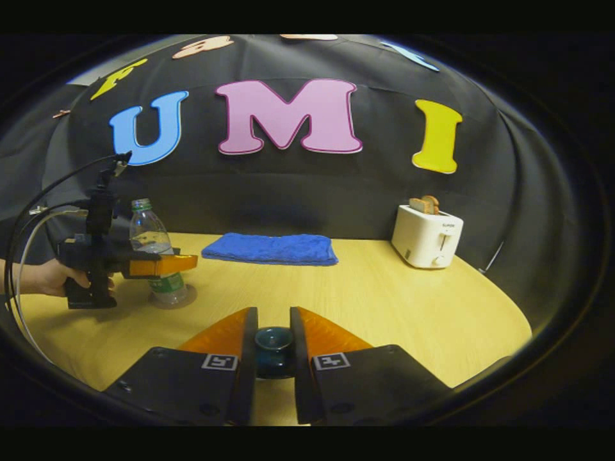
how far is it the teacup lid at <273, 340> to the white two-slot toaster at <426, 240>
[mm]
432

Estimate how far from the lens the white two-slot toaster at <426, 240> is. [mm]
392

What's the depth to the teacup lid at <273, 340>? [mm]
96

